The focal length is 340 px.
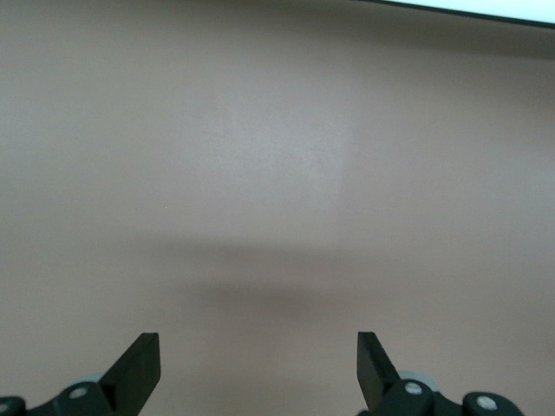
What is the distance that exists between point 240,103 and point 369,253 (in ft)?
1.02

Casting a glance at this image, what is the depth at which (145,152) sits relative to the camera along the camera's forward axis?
51.7cm

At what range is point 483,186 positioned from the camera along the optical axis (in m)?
0.54

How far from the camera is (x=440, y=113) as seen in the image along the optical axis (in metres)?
0.53

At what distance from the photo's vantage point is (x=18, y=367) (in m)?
0.54

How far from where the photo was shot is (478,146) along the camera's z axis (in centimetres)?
53.4

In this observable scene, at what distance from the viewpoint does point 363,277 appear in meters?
0.54

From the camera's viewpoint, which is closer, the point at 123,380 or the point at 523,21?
the point at 123,380

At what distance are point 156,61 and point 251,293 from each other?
387mm

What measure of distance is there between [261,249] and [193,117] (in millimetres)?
230

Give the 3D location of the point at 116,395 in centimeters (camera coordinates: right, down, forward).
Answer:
(-5.6, 6.3, 11.4)

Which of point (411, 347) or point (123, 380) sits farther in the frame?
point (411, 347)

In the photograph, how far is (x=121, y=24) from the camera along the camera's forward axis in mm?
501

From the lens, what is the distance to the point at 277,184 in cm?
52.8

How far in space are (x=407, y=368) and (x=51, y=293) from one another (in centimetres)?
59.1

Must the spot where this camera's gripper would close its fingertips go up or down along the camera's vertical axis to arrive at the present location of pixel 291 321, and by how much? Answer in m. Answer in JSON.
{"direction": "down", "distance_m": 0.115}

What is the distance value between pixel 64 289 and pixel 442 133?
25.56 inches

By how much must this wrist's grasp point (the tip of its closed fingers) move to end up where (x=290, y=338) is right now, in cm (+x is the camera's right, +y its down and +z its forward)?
(2.8, 14.5, 38.3)

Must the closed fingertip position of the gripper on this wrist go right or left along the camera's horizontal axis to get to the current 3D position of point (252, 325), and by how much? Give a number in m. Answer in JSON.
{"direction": "left", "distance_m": 0.034}

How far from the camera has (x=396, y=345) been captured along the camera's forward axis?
0.56 meters

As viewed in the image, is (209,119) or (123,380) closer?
(123,380)

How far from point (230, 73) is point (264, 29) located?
83 millimetres

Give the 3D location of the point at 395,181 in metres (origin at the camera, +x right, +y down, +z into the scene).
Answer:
(0.183, -0.048, 0.534)

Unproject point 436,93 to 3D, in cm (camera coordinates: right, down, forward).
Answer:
(24.6, -18.7, 52.5)

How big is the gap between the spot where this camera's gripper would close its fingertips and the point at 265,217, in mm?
371
